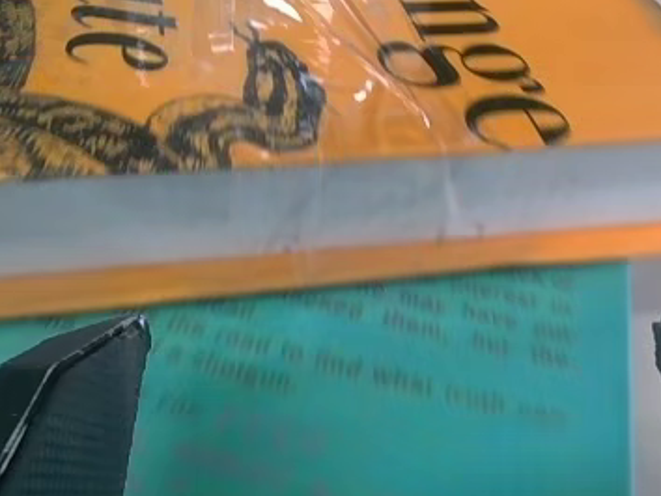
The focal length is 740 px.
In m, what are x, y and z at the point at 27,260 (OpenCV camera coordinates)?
(-0.051, 0.002, 0.123)

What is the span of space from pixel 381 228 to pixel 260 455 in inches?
1.91

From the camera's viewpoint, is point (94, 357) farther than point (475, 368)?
No

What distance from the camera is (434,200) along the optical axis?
13.4cm

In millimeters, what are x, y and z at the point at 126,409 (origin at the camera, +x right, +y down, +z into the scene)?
(-25, 20, 89)

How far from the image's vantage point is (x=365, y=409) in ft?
0.378

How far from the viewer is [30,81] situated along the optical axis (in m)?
0.125

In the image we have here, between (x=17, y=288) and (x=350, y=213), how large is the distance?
58 mm

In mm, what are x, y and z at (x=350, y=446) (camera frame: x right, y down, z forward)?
(3, 30, 111)

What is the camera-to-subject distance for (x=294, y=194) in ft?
0.413

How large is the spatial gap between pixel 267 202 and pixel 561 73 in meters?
0.065

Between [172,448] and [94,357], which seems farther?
[172,448]

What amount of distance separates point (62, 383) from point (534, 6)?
13.5 centimetres

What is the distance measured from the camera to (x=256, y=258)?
0.436ft

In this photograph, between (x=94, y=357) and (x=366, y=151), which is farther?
(x=366, y=151)

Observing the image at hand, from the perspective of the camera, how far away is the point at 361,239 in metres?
0.136

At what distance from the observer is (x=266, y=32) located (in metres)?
0.144

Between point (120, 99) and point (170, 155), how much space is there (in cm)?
1.7

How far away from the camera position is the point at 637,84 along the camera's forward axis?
0.472 feet

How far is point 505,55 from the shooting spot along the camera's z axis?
147mm
